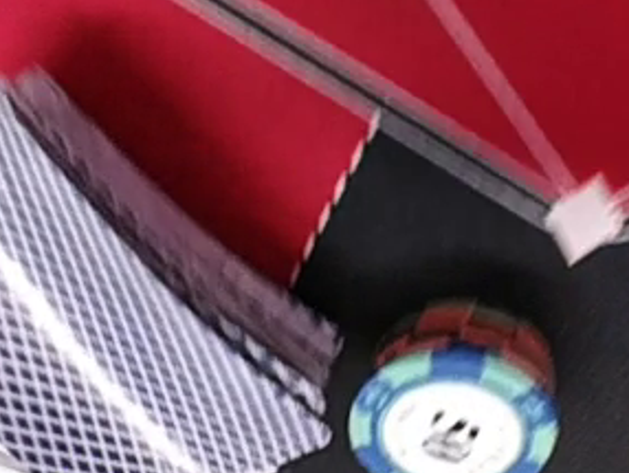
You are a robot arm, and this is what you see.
If I'm looking through this camera, how far away is pixel (249,282) (millimeters)?
Answer: Roughly 148mm from the viewpoint.
What is the Euclidean distance between pixel (423,295) and pixel (542,315) (millimeters)?
Answer: Around 25mm, point to point.
Depth estimate for pixel (542,315), please. (Unit: millimeters)
Answer: Depth: 150mm.
the depth at pixel (599,5) (millimeters)?
Answer: Around 119mm.
Any idea how far pixel (309,399) is from pixel (575,232) (millimeters)?
Answer: Somewhere around 61mm.
Camera distance of pixel (575,232) (millimeters)?
Answer: Depth: 139mm.
